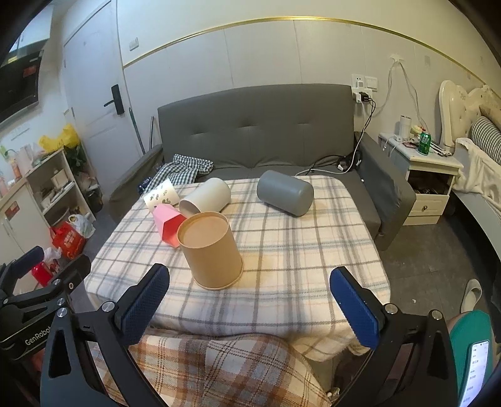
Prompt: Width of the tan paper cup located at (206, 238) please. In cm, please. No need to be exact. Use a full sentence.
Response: The estimated width of the tan paper cup located at (206, 238) is 7 cm.

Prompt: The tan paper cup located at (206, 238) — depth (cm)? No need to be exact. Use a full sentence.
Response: The estimated depth of the tan paper cup located at (206, 238) from the camera is 24 cm.

